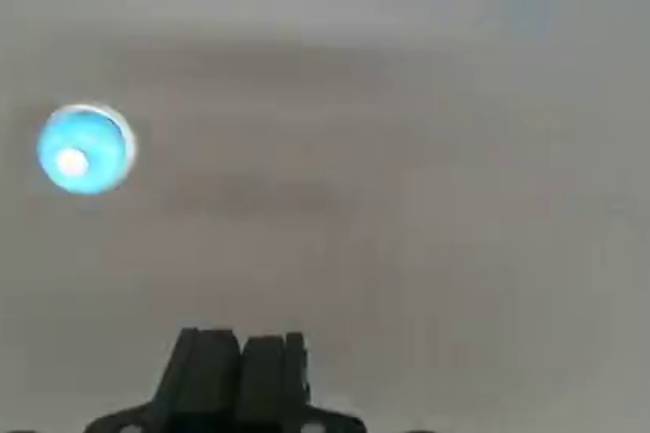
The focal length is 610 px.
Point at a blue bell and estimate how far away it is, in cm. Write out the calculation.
Location: (86, 145)
Opposite edges: (38, 149), (136, 149)
Apparent size = 136 - 38 = 98 px
True size ~ 6.5 cm
Distance from the camera = focal length * true size / apparent size = 610 * 6.5 / 98 = 40.5 cm
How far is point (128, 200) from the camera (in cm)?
44.7
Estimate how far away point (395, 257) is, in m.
0.46
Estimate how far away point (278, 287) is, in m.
0.47
